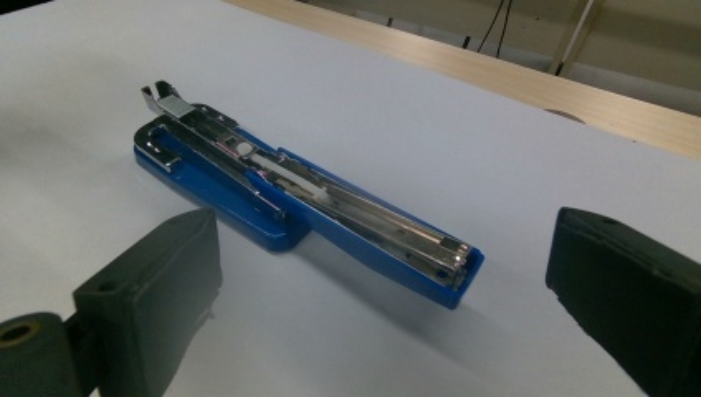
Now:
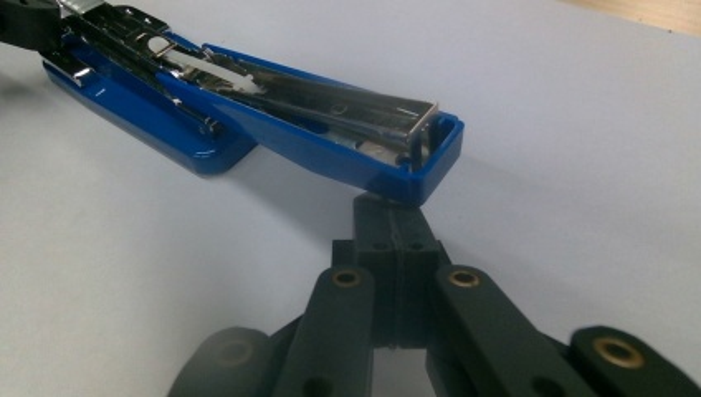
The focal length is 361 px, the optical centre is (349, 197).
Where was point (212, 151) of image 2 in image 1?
[283, 234]
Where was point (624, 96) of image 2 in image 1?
[602, 196]
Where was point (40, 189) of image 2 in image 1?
hidden
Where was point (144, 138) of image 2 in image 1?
[221, 217]
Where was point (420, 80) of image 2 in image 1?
[442, 175]
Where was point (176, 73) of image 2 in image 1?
[261, 174]
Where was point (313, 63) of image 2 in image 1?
[353, 156]
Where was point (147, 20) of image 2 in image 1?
[221, 118]
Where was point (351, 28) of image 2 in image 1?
[382, 126]
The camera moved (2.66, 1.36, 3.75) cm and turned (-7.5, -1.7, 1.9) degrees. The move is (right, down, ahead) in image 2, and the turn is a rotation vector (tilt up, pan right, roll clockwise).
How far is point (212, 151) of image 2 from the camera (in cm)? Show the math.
Same point in image 1: (283, 234)
Lens distortion: small
Without the rotation = (283, 234) rotated by (7.5, 1.7, -1.9) degrees = (295, 189)
Shift in x = 295 - 212 = 83 px
Pixels from centre = 295 - 349 = -54 px
Depth = (focal length · move right - pixels from centre · move ahead) / shift = (361 · 2.66 - (-54) · 3.75) / 83 = (960.26 - (-202.5)) / 83 = 1162.76 / 83 = 14.0 cm
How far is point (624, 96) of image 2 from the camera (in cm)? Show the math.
Same point in image 1: (602, 196)
Lens distortion: small
Without the rotation = (602, 196) rotated by (7.5, 1.7, -1.9) degrees = (620, 139)
Shift in y = 139 - 96 = 43 px
Pixels from centre = 139 - 197 = -58 px
Depth = (focal length · move down - pixels from centre · move ahead) / shift = (361 · 1.36 - (-58) · 3.75) / 43 = (490.96 - (-217.5)) / 43 = 708.46 / 43 = 16.5 cm
